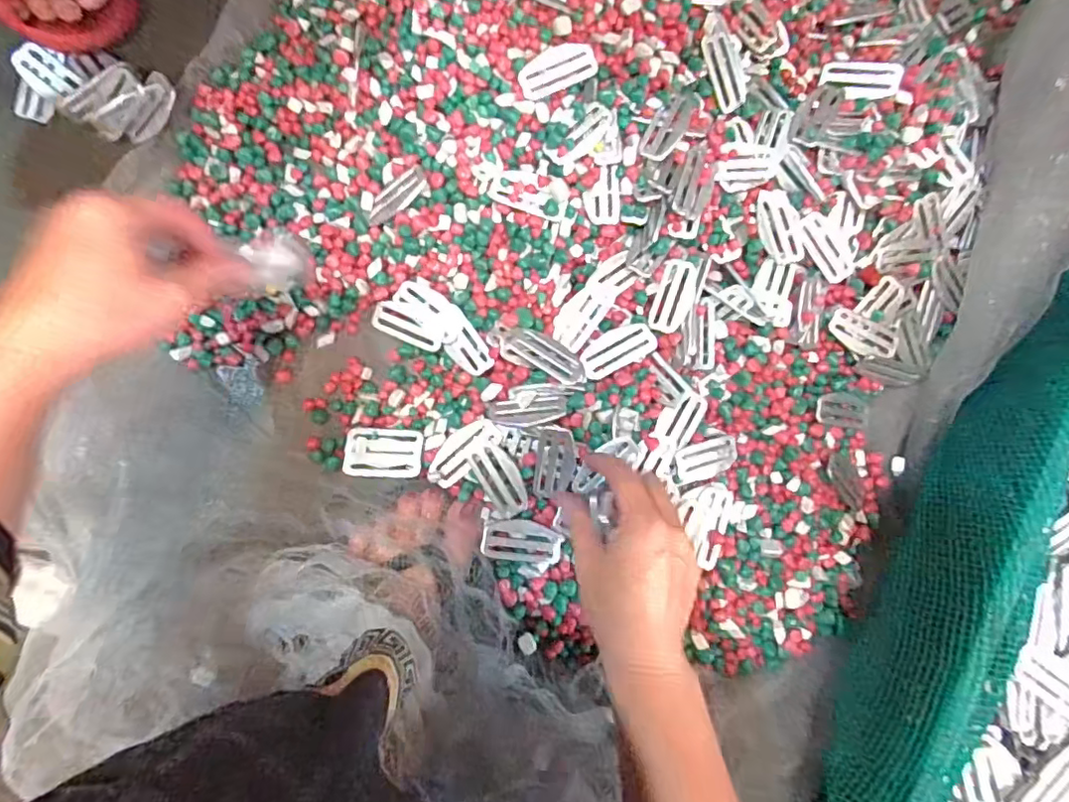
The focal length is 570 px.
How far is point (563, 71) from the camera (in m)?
0.423
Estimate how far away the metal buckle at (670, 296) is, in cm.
44.8
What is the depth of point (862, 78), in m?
0.454
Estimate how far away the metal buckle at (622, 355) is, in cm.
44.5
